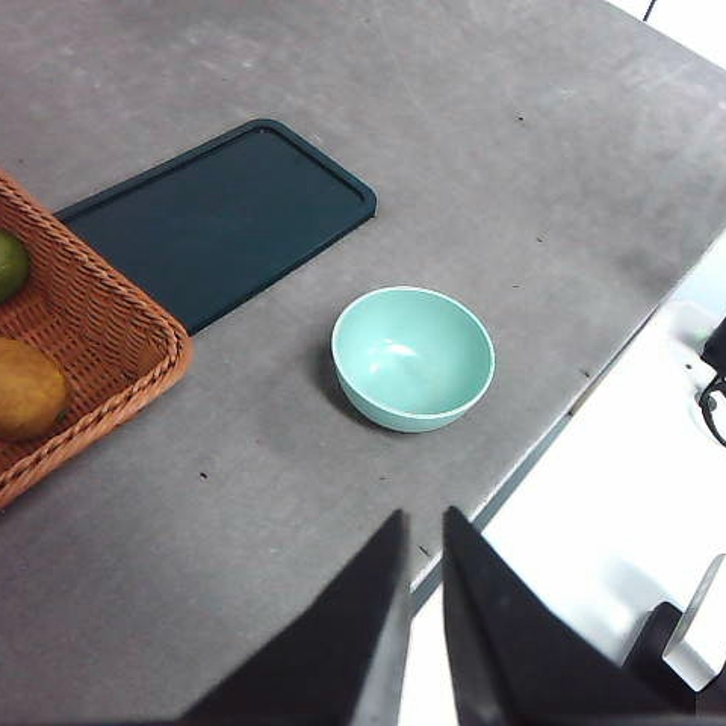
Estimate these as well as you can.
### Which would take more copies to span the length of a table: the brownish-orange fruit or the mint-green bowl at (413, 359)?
the brownish-orange fruit

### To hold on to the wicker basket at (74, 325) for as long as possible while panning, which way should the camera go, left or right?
left

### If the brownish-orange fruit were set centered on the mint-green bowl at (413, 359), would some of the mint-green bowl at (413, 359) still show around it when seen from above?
yes

